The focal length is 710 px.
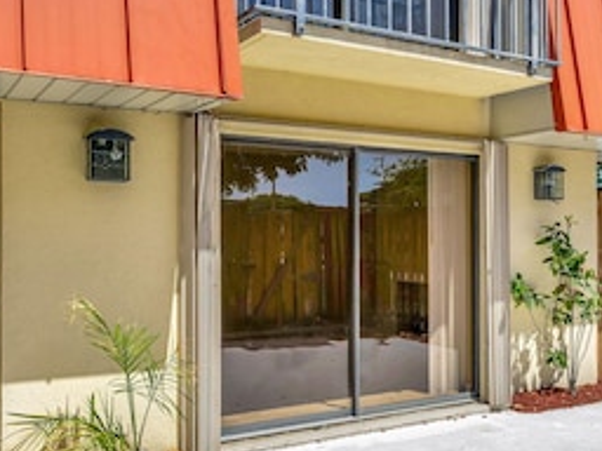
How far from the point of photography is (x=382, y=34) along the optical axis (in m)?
4.81

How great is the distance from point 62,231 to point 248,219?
55.9 inches

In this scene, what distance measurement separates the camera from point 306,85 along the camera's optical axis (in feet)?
17.9

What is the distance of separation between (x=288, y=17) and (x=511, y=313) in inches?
143

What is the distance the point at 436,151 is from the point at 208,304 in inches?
97.4

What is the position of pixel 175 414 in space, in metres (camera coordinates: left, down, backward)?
(0.87, 1.32, -5.00)

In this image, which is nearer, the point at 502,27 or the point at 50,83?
the point at 50,83

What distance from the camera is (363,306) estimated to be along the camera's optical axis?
19.2ft

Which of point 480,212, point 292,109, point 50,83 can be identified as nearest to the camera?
point 50,83

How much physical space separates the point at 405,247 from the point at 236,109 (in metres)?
2.02

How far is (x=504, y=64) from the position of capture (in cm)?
536

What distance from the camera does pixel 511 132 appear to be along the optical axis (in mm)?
6189

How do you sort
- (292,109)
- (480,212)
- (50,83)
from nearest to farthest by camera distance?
(50,83), (292,109), (480,212)

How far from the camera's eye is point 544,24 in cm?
572

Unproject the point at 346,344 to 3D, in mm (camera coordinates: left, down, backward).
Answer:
(-394, 987, -5875)

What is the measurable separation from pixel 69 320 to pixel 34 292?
28 cm

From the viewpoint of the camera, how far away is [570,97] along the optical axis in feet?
18.7

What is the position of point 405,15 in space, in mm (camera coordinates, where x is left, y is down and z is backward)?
(-901, -1791, -5962)

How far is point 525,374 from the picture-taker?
6.74m

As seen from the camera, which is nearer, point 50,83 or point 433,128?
point 50,83

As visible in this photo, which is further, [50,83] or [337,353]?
[337,353]

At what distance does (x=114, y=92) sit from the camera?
14.3 feet

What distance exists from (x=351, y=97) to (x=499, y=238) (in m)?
1.93
